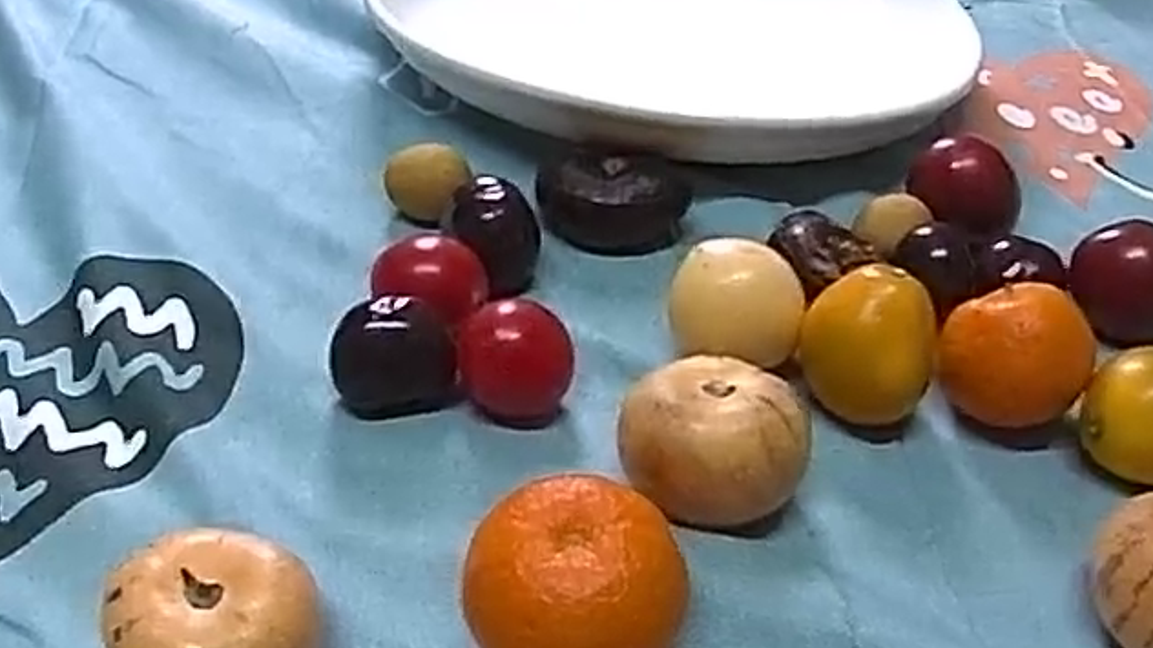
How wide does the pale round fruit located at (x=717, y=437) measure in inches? 1.7 inches
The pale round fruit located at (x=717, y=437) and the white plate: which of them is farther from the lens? the white plate
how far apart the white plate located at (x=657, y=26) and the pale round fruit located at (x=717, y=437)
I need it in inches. 11.2 inches
